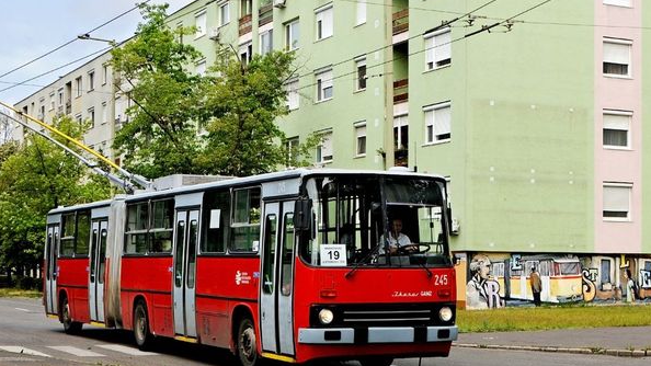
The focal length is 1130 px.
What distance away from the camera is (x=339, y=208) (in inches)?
560

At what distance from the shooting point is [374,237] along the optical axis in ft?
46.6

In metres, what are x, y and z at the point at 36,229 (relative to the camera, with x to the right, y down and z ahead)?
(-15.12, 2.44, 59.08)

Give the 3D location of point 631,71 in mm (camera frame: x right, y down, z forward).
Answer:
(11477, -4168, 42610)

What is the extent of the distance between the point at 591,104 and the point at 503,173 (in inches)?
186

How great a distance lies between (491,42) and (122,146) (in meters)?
16.7

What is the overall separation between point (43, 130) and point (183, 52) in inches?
1165

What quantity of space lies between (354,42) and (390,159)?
5.48 meters

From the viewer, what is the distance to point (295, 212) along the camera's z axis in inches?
551

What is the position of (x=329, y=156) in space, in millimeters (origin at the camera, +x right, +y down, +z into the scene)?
(158, -1108, 46763)

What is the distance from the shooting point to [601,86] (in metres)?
41.7

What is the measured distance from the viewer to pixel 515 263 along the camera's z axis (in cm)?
3941

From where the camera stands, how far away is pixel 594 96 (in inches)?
1632

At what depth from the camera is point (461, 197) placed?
38.7 m

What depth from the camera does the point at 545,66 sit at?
40502mm

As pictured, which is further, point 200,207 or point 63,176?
point 63,176

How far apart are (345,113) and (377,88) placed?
8.23ft

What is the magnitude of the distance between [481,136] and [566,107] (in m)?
3.83

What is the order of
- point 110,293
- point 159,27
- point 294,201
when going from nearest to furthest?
point 294,201, point 110,293, point 159,27

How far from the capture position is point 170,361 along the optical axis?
18.0 meters

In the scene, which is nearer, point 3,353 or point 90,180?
point 3,353

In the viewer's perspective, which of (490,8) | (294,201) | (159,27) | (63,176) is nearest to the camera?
(294,201)
